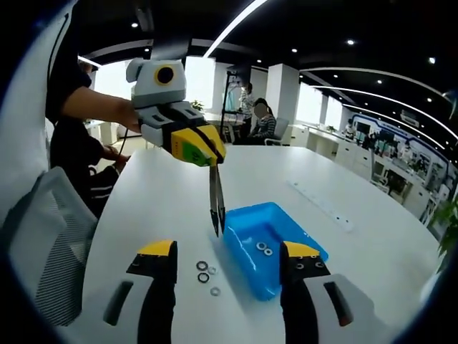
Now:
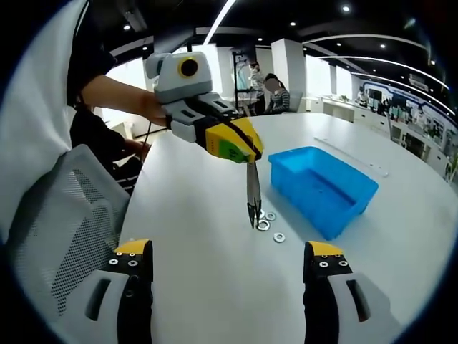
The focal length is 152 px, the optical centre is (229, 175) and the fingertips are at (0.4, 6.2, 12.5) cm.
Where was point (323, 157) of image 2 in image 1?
[280, 216]
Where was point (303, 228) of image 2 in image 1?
[240, 286]
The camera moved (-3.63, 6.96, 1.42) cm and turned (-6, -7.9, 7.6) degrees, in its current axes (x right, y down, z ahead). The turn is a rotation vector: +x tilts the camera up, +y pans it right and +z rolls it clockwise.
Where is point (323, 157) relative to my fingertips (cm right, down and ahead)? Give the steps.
Match in image 1: (280, 216)
Lens distortion: too large to triangulate
Depth by eye ≈ 25.5 cm
Right of the camera ≈ 18.4 cm
Down from the camera ≈ -3.5 cm
From the fingertips = (right, down, depth) − fingertips = (18.4, -3.5, 25.5) − (0.4, 6.2, 12.5) = (18.0, -9.7, 13.0) cm
Between the fingers? no
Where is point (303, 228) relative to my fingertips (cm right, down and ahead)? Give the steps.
Match in image 1: (240, 286)
Lens distortion: too large to triangulate
Depth by eye ≈ 17.7 cm
Right of the camera ≈ 9.9 cm
Down from the camera ≈ 7.1 cm
From the fingertips = (right, down, depth) − fingertips = (9.9, 7.1, 17.7) − (0.4, 6.2, 12.5) = (9.5, 0.9, 5.2) cm
Between the fingers? no
